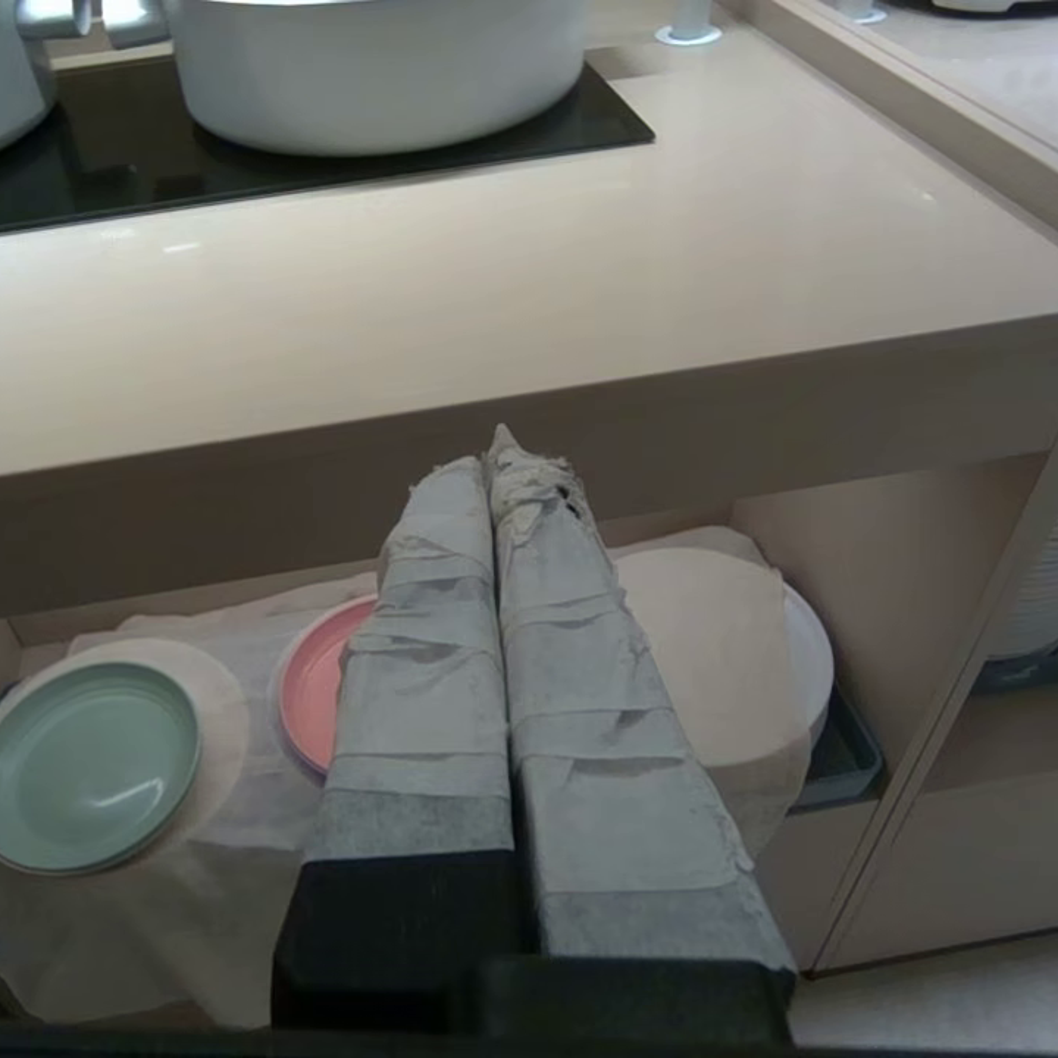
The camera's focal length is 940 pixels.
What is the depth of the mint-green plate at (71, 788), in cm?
75.6
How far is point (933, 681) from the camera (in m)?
0.708
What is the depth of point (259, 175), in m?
0.654
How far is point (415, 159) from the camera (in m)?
0.656
